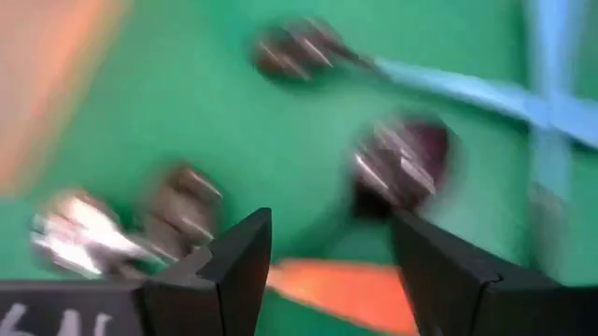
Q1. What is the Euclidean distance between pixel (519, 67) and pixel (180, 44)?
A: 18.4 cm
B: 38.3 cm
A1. A

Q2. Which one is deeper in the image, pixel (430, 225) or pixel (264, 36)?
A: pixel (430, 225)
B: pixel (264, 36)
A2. B

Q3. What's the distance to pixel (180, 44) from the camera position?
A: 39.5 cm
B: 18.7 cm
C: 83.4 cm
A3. B

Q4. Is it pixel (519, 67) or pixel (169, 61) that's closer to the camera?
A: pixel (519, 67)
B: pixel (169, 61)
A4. A

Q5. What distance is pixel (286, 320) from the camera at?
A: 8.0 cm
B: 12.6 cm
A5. B

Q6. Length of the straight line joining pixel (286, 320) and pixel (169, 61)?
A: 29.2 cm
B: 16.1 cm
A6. B

